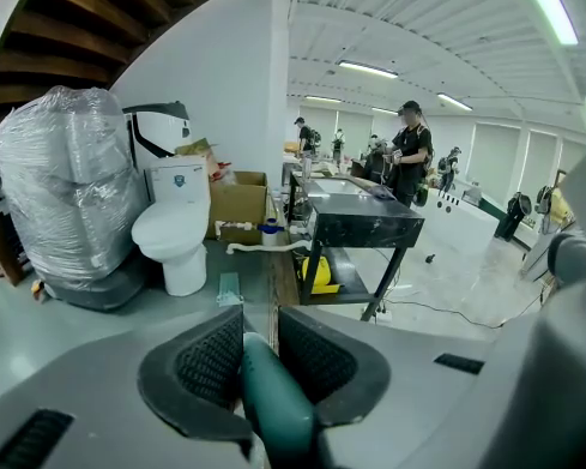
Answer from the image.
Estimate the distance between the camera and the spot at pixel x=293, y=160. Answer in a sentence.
The distance from the camera to the spot at pixel x=293, y=160 is 3.271 m.

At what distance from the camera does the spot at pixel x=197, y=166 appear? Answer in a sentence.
Along the camera's viewing axis, the spot at pixel x=197, y=166 is 0.993 m out.

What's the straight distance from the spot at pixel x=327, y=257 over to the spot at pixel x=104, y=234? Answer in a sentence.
The distance of the spot at pixel x=327, y=257 from the spot at pixel x=104, y=234 is about 1.414 m.

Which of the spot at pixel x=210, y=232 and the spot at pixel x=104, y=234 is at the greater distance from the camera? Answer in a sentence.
Of the spot at pixel x=210, y=232 and the spot at pixel x=104, y=234, the one with the larger depth is the spot at pixel x=210, y=232.

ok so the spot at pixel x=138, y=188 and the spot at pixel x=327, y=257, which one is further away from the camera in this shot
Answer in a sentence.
Between the spot at pixel x=138, y=188 and the spot at pixel x=327, y=257, the object deeper in the scene is the spot at pixel x=327, y=257.

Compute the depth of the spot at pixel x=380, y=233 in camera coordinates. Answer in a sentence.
Seen from the camera, the spot at pixel x=380, y=233 lies at a depth of 0.811 m.

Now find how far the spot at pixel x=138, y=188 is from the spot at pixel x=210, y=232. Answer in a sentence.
The vector from the spot at pixel x=210, y=232 to the spot at pixel x=138, y=188 has a length of 0.702 m.

